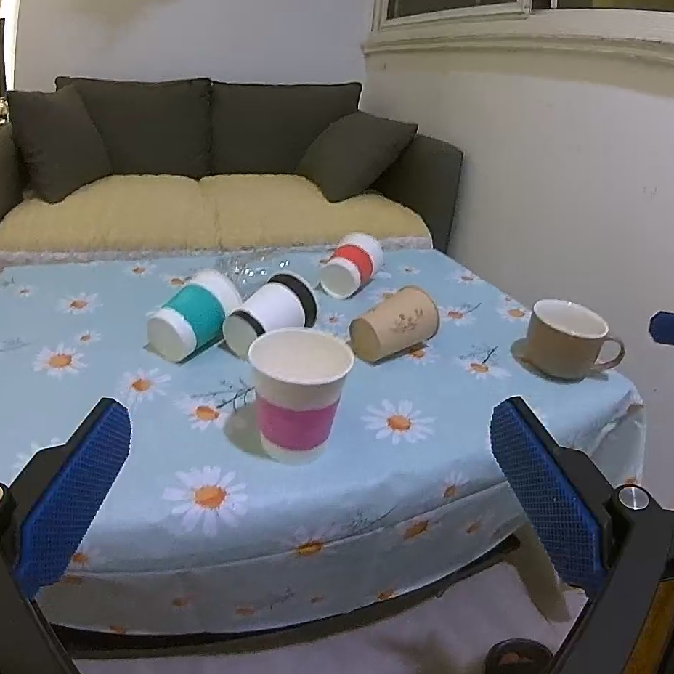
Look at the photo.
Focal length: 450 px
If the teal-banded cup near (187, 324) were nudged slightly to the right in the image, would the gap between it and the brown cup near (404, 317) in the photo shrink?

yes

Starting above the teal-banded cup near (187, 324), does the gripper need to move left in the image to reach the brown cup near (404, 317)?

no

